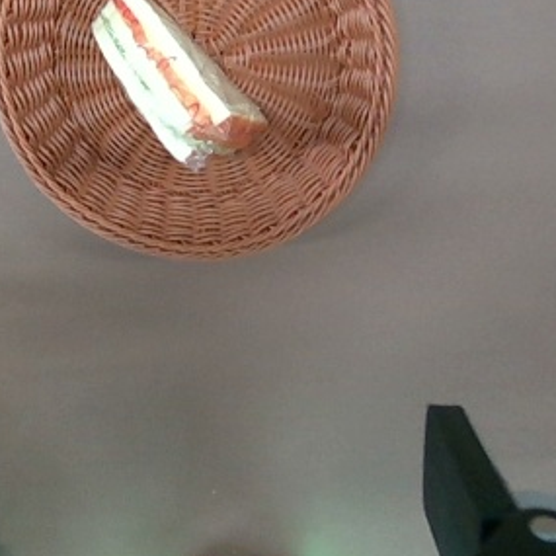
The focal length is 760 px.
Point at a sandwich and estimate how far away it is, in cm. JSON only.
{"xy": [176, 79], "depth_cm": 49.8}
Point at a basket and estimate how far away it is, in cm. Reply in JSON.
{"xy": [55, 116], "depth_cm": 58.3}
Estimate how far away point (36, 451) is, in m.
0.69
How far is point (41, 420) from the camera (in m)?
0.68
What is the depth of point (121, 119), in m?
0.59
